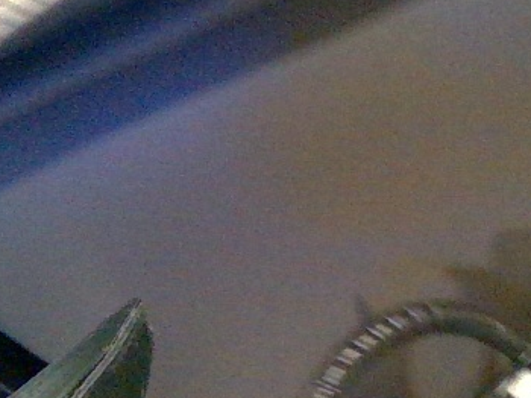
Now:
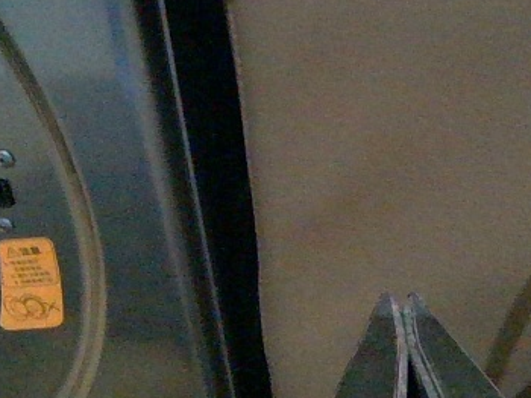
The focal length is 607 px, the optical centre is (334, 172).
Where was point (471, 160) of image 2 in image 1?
[243, 319]
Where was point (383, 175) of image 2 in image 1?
[173, 352]
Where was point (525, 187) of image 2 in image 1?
[315, 321]
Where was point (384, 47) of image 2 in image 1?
[82, 270]
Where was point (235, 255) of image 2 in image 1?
out of view
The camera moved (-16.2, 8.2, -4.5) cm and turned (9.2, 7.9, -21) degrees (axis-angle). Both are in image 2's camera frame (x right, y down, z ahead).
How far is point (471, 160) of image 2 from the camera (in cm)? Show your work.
In image 1: (243, 319)
Lens distortion: small
With the camera's turn undone = (243, 319) rotated by (-9.2, -7.9, 21) degrees = (80, 370)
Shift in x = 80 − 471 = -391 px
Pixels from centre = 80 − 334 = -254 px
Depth = (focal length × move right − pixels from centre × move ahead) ÷ shift = (607 × (-16.2) − (-254) × (-4.5)) ÷ (-391) = (-9833.4 − 1143) ÷ (-391) = -10976.4 ÷ (-391) = 28.1 cm
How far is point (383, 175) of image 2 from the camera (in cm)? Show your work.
In image 1: (173, 352)
Lens distortion: small
With the camera's turn undone = (173, 352) rotated by (-9.2, -7.9, 21) degrees = (-11, 380)
Shift in x = -11 − 383 = -394 px
Pixels from centre = -11 − 334 = -345 px
Depth = (focal length × move right − pixels from centre × move ahead) ÷ shift = (607 × (-16.2) − (-345) × (-4.5)) ÷ (-394) = (-9833.4 − 1552.5) ÷ (-394) = -11385.9 ÷ (-394) = 28.9 cm
